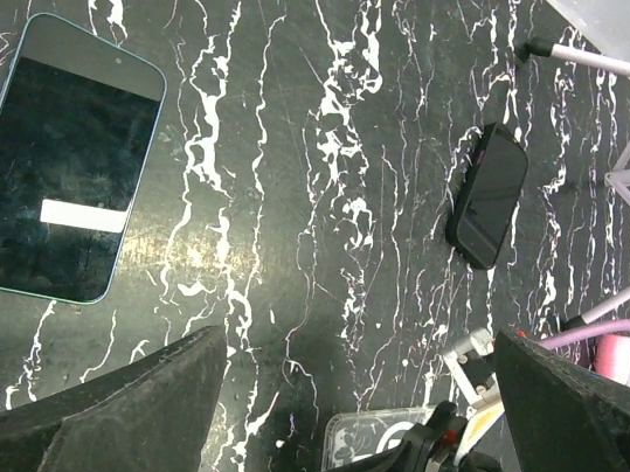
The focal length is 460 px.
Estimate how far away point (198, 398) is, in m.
0.125
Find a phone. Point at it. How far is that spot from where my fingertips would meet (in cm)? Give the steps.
Where the fingertips would meet: at (359, 340), depth ≈ 14.9 cm
Phone: at (82, 98), depth ≈ 25.5 cm
Ahead = object depth - fingertip depth = 25.5 - 14.9 = 10.6 cm
Right of the fingertips ≈ -15.8 cm
Down from the fingertips ≈ -12.3 cm
Distance = √(ahead² + right² + down²) = √(10.6² + (-15.8)² + (-12.3)²) = 22.7 cm
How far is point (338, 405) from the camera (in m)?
0.373
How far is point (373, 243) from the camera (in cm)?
39.2
